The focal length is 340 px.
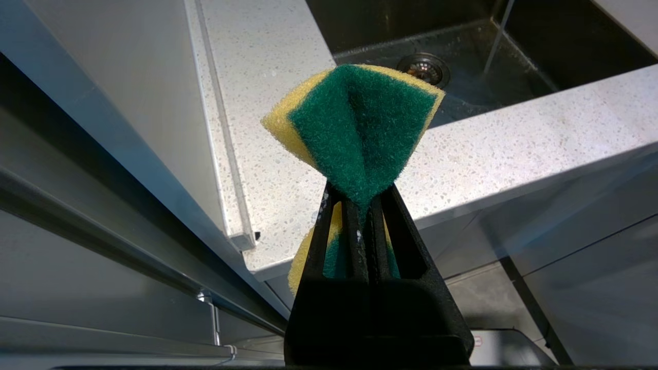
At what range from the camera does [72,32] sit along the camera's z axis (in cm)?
12.2

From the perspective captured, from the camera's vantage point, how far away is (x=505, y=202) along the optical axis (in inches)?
15.50

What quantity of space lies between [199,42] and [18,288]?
13.36 inches

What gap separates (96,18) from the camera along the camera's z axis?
0.146 m

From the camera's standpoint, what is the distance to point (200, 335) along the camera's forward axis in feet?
1.001

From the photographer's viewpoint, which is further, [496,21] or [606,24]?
[496,21]

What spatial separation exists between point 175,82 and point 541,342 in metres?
1.263

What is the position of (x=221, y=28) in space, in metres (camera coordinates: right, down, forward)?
(-0.155, -0.230, 0.473)

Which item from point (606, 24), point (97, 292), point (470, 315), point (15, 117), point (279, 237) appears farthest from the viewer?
point (470, 315)

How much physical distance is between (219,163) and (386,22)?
0.568 metres

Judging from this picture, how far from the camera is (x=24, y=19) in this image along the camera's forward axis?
0.106m

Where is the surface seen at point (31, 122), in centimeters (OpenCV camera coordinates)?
(-12.9, -2.9, 14.2)

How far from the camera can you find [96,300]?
0.591 ft

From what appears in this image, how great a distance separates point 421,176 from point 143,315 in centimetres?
28.1

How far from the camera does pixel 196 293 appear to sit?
0.321m

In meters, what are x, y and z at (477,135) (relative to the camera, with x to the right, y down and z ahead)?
(0.169, -0.062, 0.383)

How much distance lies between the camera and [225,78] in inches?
16.87

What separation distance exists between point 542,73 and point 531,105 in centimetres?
41.2

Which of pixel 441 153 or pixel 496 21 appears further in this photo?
pixel 496 21

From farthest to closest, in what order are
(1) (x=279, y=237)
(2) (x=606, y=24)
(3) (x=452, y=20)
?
(3) (x=452, y=20) → (2) (x=606, y=24) → (1) (x=279, y=237)

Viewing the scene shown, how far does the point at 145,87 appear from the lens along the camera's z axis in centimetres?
18.6

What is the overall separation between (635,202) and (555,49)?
334mm
